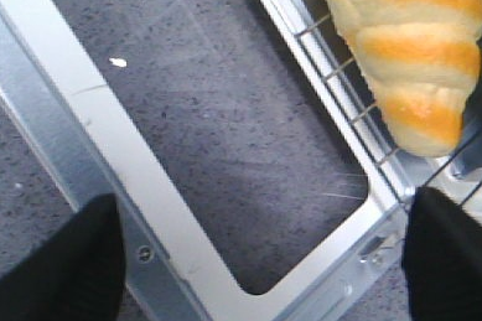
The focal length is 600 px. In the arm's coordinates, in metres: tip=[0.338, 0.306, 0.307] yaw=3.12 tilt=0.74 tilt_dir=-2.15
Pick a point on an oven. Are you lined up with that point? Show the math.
Oven: pixel (145, 25)
Going straight down, the gripper lands at: (94, 236)
Error right in the picture ≈ 0.019 m
Error up in the picture ≈ 0.102 m
Picture right, in the arm's axes = (cos(yaw), sin(yaw)) = (cos(3.12), sin(3.12)) = (-1.000, 0.022)
Picture up, in the arm's axes = (-sin(yaw), cos(yaw)) = (-0.022, -1.000)
Move = error right × picture right + error up × picture up = 0.019 × (-1.000, 0.022) + 0.102 × (-0.022, -1.000) = (-0.021, -0.102) m
Target = tip + move = (0.338, 0.306) + (-0.021, -0.102) = (0.317, 0.204) m
Length of the move = √((-0.021)² + (-0.102)²) = 0.104 m
Lined up (within 0.02 m)? 0.104 ≥ 0.02, so no
